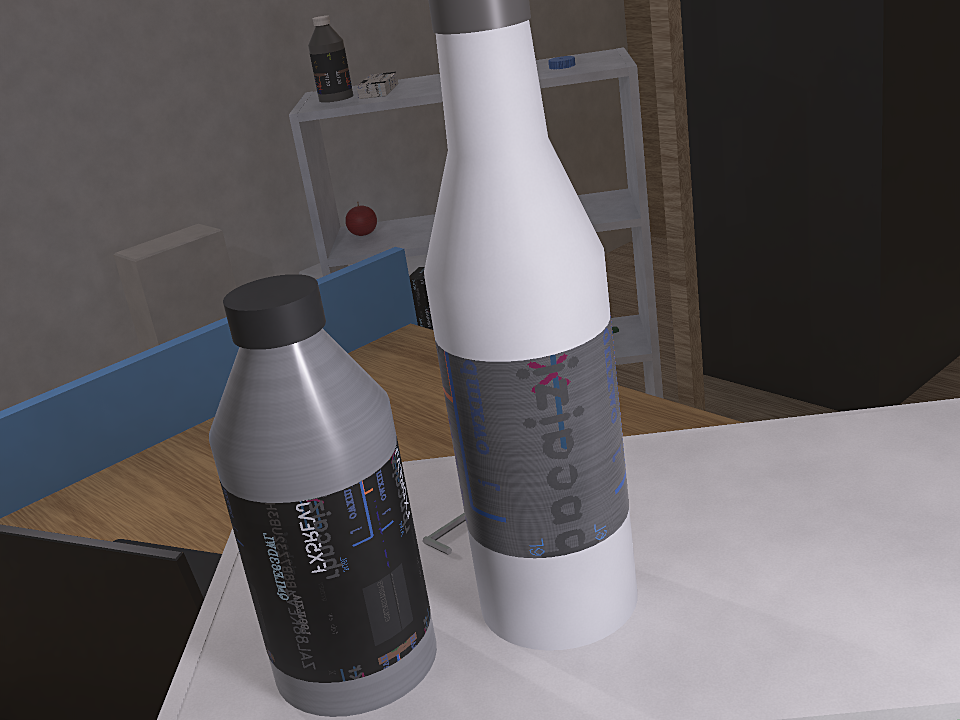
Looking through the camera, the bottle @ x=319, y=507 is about 345 mm away.
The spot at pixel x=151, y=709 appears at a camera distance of 790 mm.
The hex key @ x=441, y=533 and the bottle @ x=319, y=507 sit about 133 mm from each other.
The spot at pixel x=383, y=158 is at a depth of 3514 mm.
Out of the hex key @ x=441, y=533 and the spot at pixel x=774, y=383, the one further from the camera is the spot at pixel x=774, y=383.
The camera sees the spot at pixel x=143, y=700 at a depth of 787 mm.
